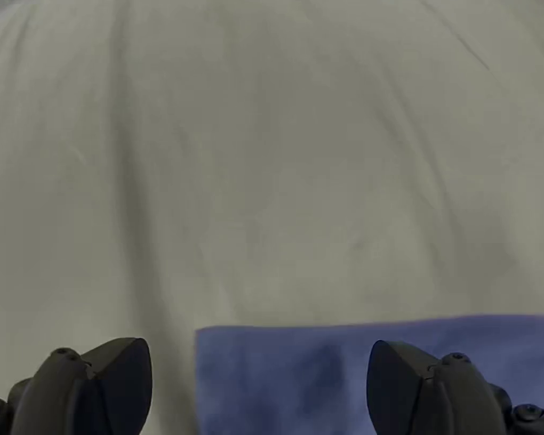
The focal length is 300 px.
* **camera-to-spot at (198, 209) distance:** 158 mm
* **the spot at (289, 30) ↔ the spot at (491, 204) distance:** 189 mm
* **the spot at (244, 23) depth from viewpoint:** 210 mm
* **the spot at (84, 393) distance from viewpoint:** 61 mm
